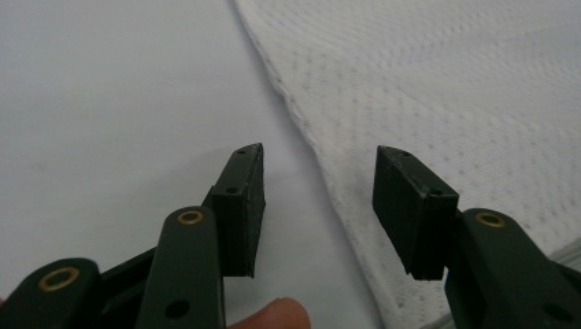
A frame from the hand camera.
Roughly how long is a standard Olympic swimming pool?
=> A standard Olympic swimming pool is 50 metres long.
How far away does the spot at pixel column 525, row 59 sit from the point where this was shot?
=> about 18.1 centimetres
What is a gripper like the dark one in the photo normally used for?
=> It is used for grasping and holding objects so they can be picked up or moved.
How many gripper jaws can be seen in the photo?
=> Two jaws
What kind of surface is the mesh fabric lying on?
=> A plain, pale white surface
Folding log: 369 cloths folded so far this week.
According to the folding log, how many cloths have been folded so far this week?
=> 369 cloths
